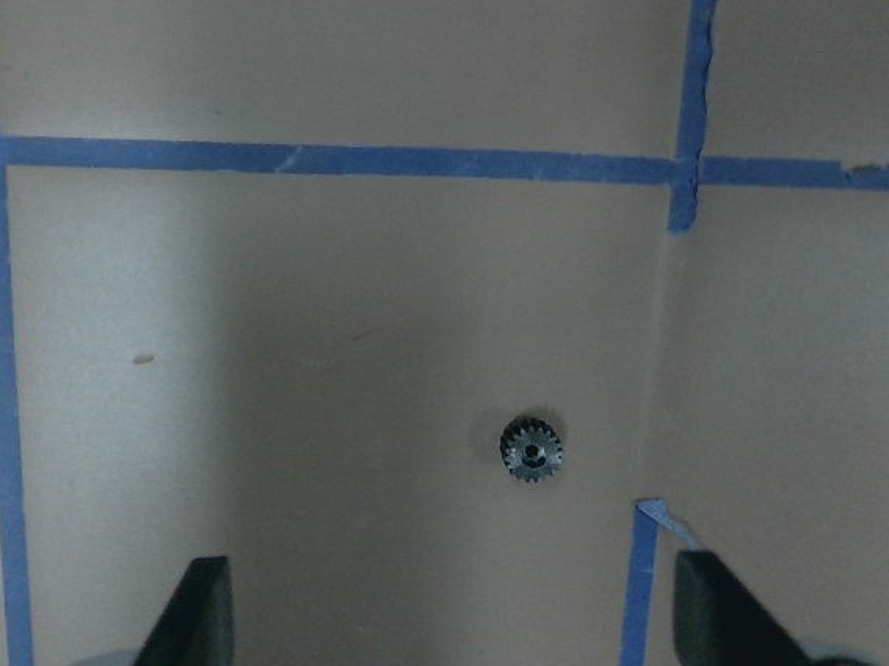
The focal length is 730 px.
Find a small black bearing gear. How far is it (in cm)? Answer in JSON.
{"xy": [529, 445], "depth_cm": 26.4}
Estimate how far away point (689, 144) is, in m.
0.252
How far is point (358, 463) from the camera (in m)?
0.272
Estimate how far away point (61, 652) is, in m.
0.285
